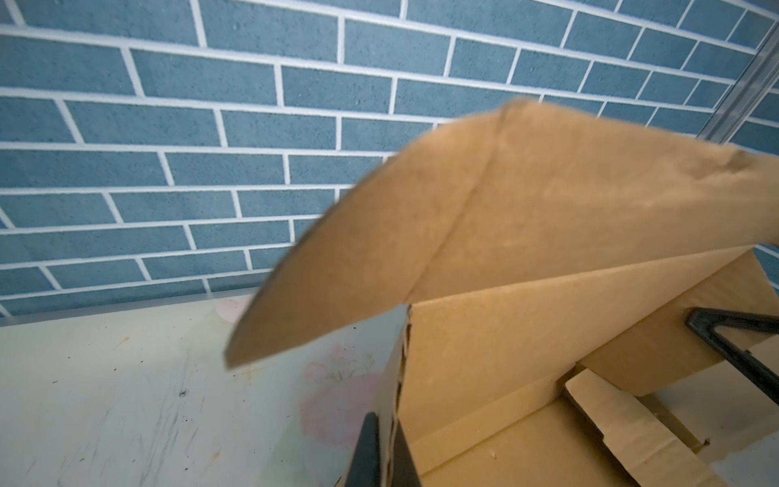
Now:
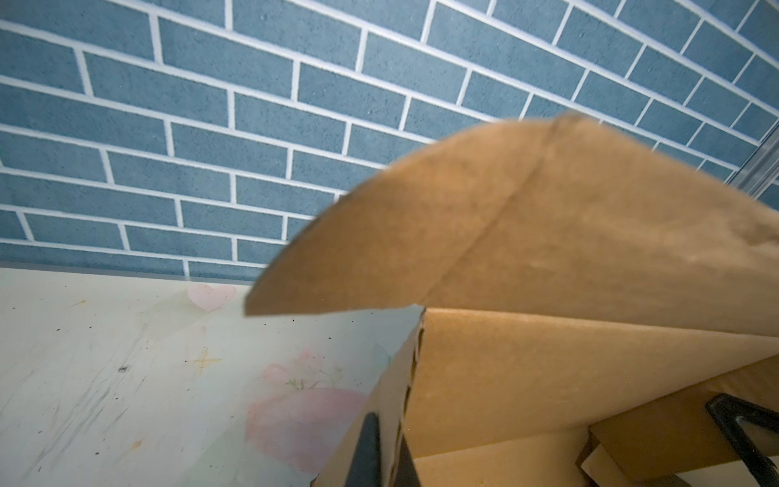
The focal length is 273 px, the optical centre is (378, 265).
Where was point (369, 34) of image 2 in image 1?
[346, 21]
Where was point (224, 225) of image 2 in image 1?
[234, 239]
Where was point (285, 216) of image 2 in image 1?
[290, 219]
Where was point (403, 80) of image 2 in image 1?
[387, 63]
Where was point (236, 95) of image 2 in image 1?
[223, 112]
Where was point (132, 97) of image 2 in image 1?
[122, 136]
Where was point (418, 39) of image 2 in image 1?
[397, 16]
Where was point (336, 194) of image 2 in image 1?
[336, 189]
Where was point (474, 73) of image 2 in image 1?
[458, 40]
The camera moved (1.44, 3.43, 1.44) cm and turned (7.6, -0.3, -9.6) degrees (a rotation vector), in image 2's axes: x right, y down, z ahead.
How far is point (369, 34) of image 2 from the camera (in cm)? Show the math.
Match in image 1: (346, 21)
Lens distortion: small, but non-square pixels can throw off triangulation
Estimated depth ≈ 28.4 cm
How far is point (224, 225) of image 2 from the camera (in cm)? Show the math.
Match in image 1: (234, 239)
Lens distortion: small
Without the rotation = (234, 239) rotated by (-7.6, 0.3, 9.6) degrees = (240, 252)
Parallax in y = 252 - 225 = 27 px
Pixels from centre = 252 - 265 = -13 px
Depth = (focal length × move down - pixels from centre × move ahead) / parallax = (273 × 3.43 - (-13) × 1.44) / 27 = (936.39 - (-18.72)) / 27 = 955.11 / 27 = 35.4 cm
